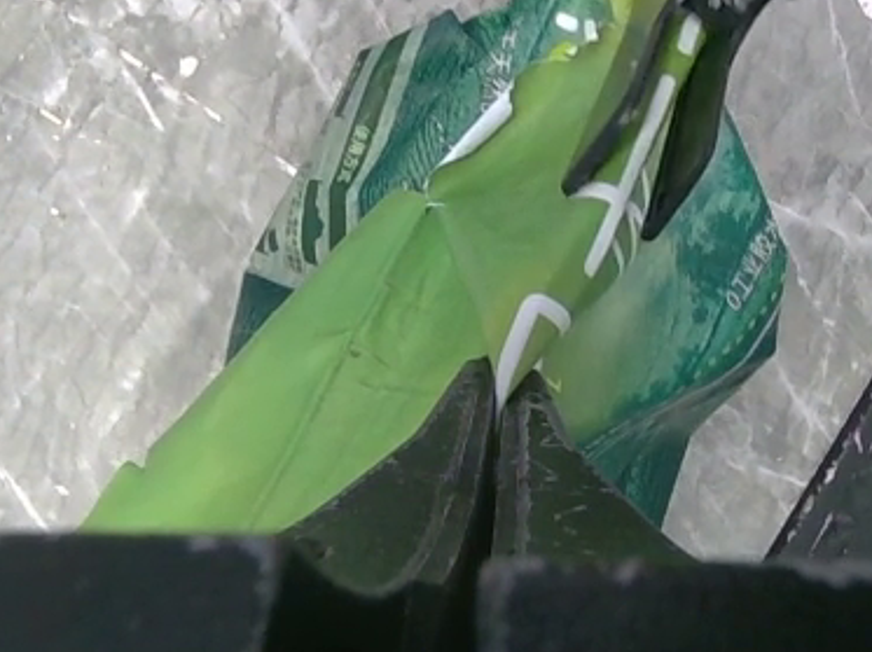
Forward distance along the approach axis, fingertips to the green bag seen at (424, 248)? ~0.026 m
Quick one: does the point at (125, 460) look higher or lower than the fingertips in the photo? Lower
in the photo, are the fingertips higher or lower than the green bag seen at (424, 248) Lower
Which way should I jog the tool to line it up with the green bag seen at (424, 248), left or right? Left
